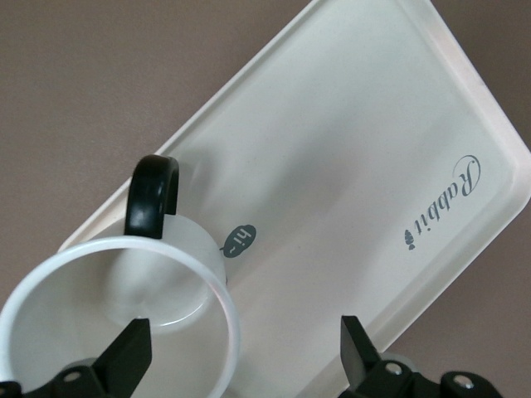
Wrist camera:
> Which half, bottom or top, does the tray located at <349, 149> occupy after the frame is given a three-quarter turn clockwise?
Top.
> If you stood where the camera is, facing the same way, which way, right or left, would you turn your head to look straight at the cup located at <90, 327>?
Left.
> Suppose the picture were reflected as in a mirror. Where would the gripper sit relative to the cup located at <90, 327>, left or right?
Left.
